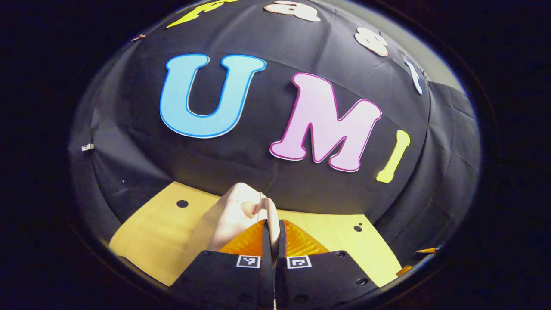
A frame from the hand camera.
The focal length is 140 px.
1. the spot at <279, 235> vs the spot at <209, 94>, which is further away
spot at <209, 94>
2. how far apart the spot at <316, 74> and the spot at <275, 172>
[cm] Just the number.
37.6
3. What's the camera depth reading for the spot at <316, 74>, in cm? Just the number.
32.4
